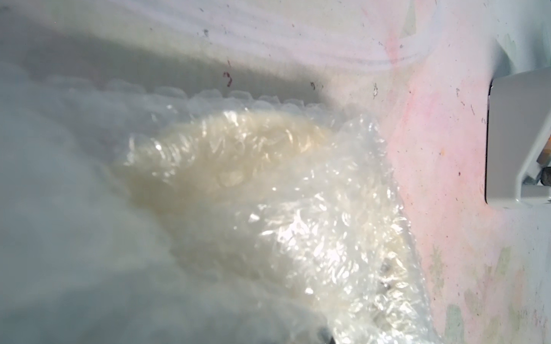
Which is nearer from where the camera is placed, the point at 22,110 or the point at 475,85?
the point at 22,110

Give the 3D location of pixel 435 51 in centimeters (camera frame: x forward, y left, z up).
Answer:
(17.4, -11.5, 8.1)

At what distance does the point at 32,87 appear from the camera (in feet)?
0.247

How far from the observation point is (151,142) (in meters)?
0.086

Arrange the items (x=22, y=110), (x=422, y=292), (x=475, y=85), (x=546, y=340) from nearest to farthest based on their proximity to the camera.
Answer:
1. (x=22, y=110)
2. (x=422, y=292)
3. (x=475, y=85)
4. (x=546, y=340)

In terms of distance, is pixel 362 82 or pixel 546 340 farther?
pixel 546 340

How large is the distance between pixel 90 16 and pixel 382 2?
14.0 cm

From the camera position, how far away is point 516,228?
261mm

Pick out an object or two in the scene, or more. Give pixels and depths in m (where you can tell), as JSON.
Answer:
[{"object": "bubble wrap", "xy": [318, 242]}, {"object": "pale cream dinner plate", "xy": [227, 155], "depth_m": 0.097}]

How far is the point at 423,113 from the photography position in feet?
0.544

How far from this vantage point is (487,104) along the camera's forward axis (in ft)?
0.719

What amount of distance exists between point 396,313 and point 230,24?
163 millimetres

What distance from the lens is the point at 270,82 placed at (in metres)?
0.107

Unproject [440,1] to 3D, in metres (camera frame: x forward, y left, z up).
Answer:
(0.178, -0.121, 0.117)

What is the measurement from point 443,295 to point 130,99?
0.225 m

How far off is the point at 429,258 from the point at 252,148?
151 millimetres

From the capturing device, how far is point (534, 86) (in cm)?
19.6

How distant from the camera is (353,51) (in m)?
0.132
